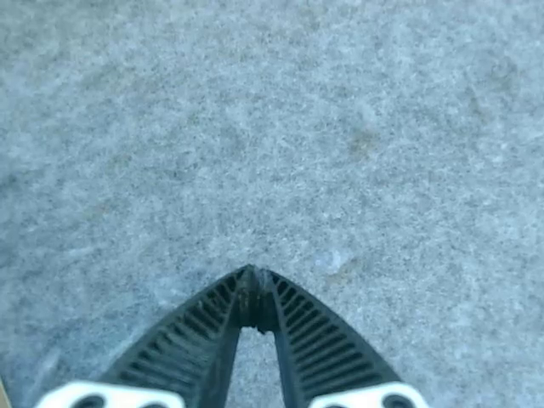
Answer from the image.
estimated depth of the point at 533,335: 15 centimetres
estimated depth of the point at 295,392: 8 centimetres
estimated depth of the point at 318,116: 17 centimetres
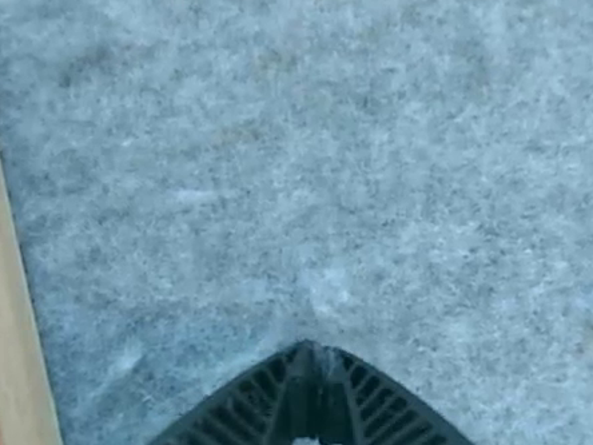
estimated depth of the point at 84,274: 15 centimetres
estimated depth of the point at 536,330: 14 centimetres
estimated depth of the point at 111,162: 16 centimetres
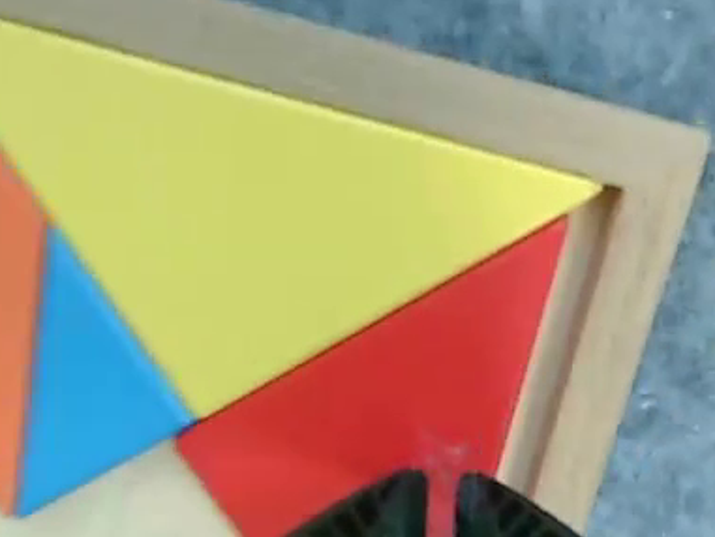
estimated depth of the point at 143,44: 13 centimetres
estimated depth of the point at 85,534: 15 centimetres
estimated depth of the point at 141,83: 14 centimetres
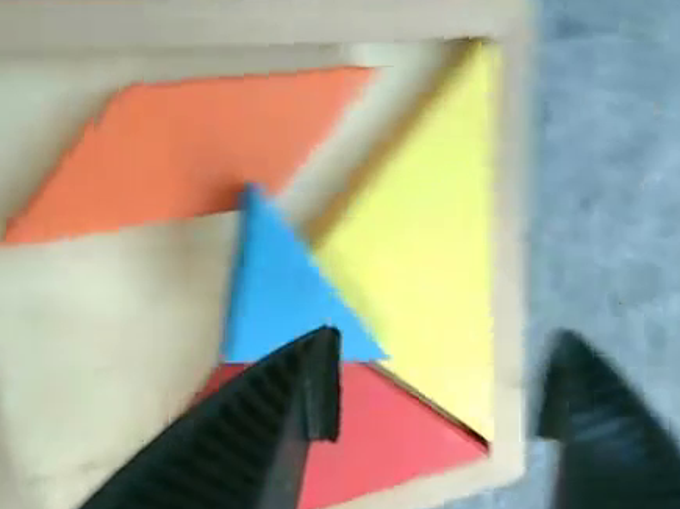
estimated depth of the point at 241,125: 15 centimetres
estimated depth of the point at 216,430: 10 centimetres
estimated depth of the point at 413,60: 16 centimetres
